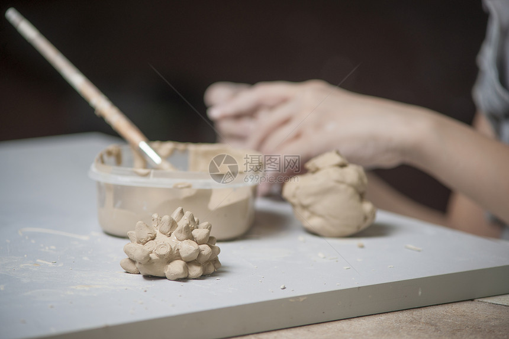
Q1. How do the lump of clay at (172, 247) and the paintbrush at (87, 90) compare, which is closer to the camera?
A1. The lump of clay

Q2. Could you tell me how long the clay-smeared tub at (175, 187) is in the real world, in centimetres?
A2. 10.8 cm

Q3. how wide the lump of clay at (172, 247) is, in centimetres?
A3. 5.6 cm

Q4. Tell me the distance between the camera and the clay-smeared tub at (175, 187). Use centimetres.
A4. 49.0 cm

